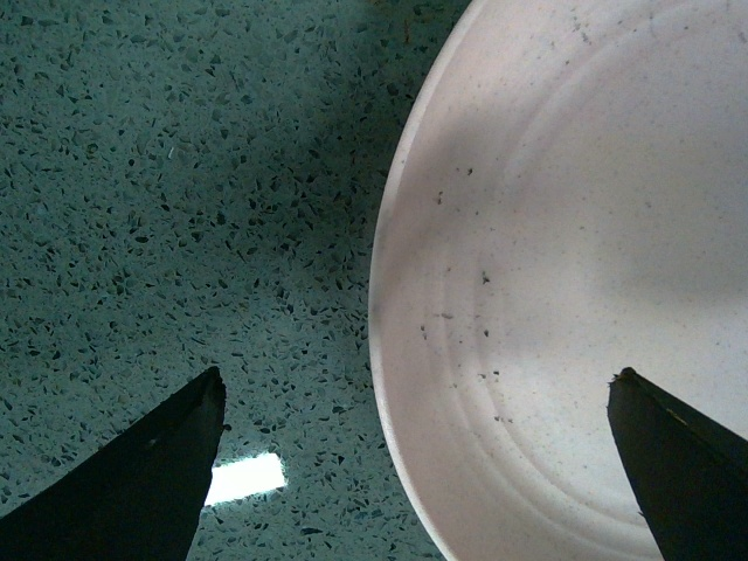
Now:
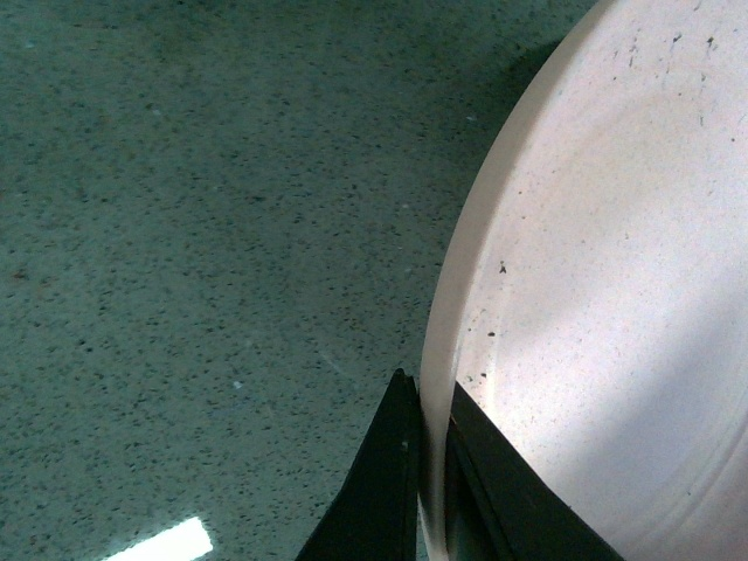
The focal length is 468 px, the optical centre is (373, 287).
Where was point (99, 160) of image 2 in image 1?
out of view
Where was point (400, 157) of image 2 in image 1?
out of view
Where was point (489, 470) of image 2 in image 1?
on the gripper
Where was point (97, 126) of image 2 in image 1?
out of view
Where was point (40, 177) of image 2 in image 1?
out of view
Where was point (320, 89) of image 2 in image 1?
out of view
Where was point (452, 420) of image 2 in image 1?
on the gripper
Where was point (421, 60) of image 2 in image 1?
out of view
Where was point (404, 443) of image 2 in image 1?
on the gripper
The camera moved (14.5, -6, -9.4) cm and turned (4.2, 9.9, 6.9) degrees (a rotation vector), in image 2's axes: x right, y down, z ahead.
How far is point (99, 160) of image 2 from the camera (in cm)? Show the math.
Match in image 1: out of view, so can't triangulate
Depth by eye ~ 22.7 cm
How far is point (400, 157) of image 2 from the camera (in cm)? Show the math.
Match in image 1: out of view, so can't triangulate
Depth by eye ~ 26.3 cm
